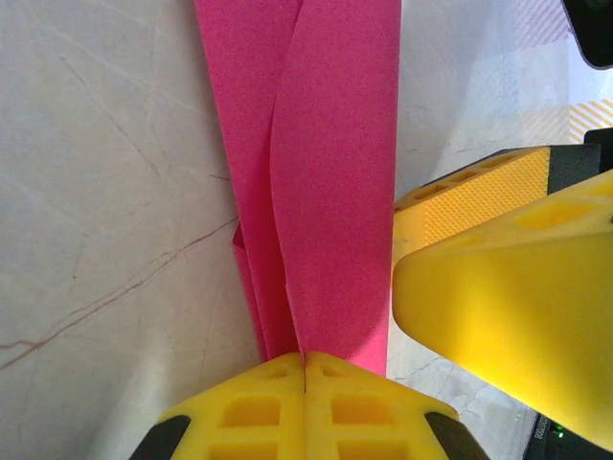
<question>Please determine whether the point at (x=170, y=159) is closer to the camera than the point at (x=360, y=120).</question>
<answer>yes</answer>
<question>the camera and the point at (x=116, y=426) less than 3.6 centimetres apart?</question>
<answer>no</answer>
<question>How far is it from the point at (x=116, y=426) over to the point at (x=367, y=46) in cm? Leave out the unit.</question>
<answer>10.0</answer>
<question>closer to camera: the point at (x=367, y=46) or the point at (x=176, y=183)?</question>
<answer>point at (x=176, y=183)</answer>
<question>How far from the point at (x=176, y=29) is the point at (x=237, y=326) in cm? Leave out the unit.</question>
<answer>6.3</answer>
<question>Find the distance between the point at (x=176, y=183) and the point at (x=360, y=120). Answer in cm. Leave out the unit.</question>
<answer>4.8</answer>
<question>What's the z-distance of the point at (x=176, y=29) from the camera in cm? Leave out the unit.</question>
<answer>7.3</answer>
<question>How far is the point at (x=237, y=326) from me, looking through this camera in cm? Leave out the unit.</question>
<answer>8.6</answer>
